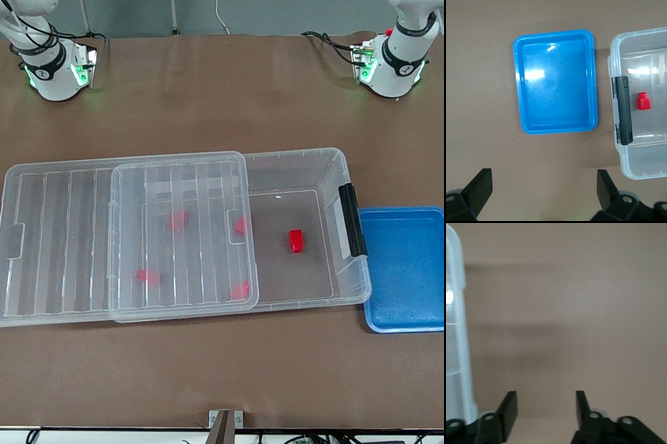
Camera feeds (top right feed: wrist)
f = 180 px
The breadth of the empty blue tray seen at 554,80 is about 11 inches.
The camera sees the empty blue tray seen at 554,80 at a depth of 24 inches.
